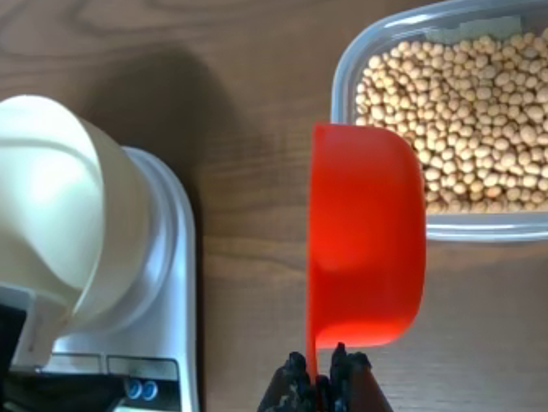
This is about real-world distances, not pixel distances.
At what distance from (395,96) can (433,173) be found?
4.7 centimetres

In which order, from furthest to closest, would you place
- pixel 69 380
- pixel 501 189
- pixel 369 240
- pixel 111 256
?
pixel 69 380 > pixel 111 256 > pixel 501 189 > pixel 369 240

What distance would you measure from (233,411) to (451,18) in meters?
0.291

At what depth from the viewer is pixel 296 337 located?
358mm

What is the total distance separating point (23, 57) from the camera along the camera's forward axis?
528 millimetres

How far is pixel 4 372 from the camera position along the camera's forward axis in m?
0.284

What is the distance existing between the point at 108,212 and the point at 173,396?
0.148 meters

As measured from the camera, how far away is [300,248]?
1.197ft

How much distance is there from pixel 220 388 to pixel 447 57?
10.61 inches

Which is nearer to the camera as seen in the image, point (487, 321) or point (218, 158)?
point (487, 321)

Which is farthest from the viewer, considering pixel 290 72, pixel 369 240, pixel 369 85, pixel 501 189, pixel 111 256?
pixel 290 72

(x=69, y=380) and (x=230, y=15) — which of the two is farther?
(x=230, y=15)

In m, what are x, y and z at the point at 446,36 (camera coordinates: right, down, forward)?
(0.092, -0.090, 0.275)

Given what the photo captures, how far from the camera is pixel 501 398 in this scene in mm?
294

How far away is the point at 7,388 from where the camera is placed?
30.9cm

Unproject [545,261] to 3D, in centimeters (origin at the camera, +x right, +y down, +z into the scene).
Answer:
(15.6, 3.2, 29.2)

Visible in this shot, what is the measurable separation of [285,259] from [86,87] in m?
0.252

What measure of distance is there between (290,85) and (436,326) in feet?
0.641

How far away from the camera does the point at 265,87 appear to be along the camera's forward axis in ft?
1.291

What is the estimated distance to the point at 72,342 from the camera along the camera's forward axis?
0.424m

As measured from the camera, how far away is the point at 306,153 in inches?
14.61

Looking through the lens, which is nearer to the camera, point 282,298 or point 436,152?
point 436,152

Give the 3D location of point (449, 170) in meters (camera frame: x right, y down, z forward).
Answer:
(0.091, -0.019, 0.268)
